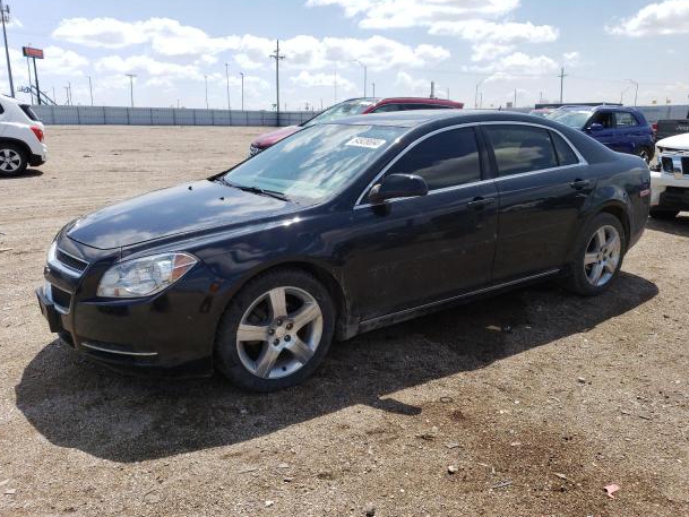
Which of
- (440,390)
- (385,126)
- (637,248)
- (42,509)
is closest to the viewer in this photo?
(42,509)

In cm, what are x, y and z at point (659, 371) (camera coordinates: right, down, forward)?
(213, 77, 405)

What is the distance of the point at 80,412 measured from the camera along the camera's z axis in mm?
3417

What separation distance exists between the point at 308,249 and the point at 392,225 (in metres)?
0.65

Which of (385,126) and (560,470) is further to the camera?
(385,126)

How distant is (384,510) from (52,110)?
6319cm

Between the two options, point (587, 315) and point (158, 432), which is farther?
point (587, 315)

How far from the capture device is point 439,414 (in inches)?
136

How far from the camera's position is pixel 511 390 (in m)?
3.76

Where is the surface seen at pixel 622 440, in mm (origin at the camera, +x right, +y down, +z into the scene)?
(1498, 980, 3223)

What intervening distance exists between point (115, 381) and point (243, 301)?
106 cm

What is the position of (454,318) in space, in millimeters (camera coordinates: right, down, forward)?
(901, 492, 4933)

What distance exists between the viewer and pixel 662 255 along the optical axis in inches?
279

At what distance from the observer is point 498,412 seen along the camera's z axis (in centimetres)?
350

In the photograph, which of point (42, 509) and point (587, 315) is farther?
point (587, 315)

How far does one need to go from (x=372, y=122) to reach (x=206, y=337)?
2168 millimetres

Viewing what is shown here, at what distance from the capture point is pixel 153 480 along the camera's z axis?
284 cm

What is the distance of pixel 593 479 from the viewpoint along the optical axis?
114 inches

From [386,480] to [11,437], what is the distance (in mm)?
1980

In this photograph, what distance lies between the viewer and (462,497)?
2744 millimetres

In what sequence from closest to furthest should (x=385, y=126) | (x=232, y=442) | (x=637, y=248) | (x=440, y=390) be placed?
(x=232, y=442), (x=440, y=390), (x=385, y=126), (x=637, y=248)

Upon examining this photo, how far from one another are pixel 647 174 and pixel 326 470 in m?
4.50

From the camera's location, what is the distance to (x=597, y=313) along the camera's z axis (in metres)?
5.08
